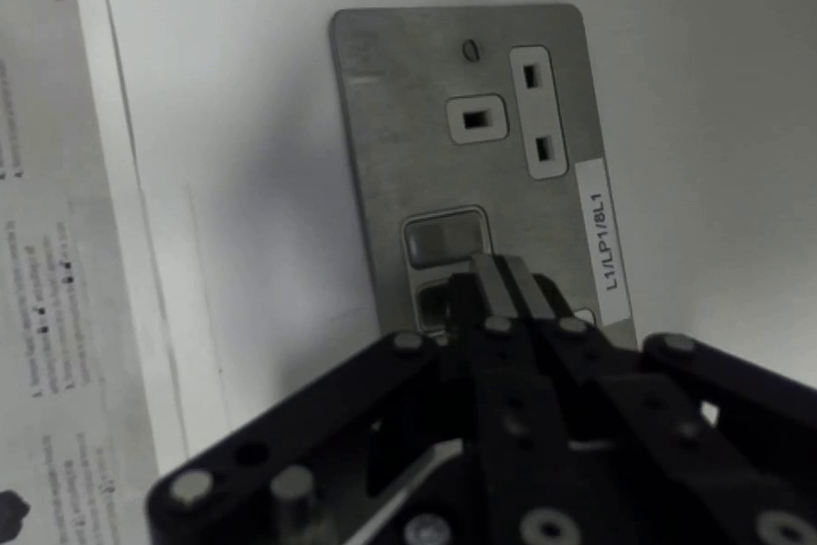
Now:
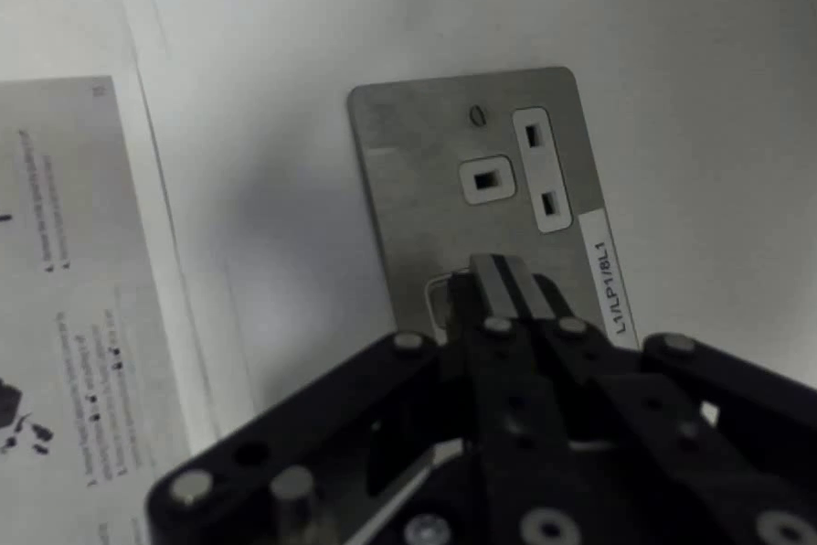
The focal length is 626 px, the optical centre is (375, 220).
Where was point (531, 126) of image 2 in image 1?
[530, 66]
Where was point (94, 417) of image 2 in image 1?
[42, 329]
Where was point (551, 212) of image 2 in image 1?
[545, 158]
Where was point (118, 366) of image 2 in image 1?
[69, 280]
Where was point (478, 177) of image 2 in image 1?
[467, 116]
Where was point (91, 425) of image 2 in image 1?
[39, 337]
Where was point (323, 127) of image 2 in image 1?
[301, 51]
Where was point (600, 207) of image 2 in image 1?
[600, 156]
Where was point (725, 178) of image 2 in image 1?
[741, 136]
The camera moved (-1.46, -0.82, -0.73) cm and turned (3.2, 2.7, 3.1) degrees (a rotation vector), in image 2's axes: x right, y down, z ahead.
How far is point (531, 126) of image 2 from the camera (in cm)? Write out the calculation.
Match in image 1: (530, 66)
Lens distortion: small
With the camera's turn undone = (530, 66) rotated by (-3.2, -2.7, -3.1) degrees = (490, 97)
Parallax in x = 490 - 531 = -41 px
Pixels from centre = 490 - 375 = 115 px
Depth = (focal length * move right - pixels from centre * move ahead) / parallax = (626 * (-1.46) - 115 * (-0.73)) / (-41) = (-913.96 - (-83.95)) / (-41) = -830.01 / (-41) = 20.2 cm
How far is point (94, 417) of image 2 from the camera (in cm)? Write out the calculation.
Match in image 1: (42, 329)
Lens distortion: small
With the camera's turn undone = (42, 329) rotated by (-3.2, -2.7, -3.1) degrees = (6, 388)
Parallax in x = 6 - 94 = -88 px
Pixels from centre = 6 - 375 = -369 px
Depth = (focal length * move right - pixels from centre * move ahead) / parallax = (626 * (-1.46) - (-369) * (-0.73)) / (-88) = (-913.96 - 269.37) / (-88) = -1183.33 / (-88) = 13.4 cm
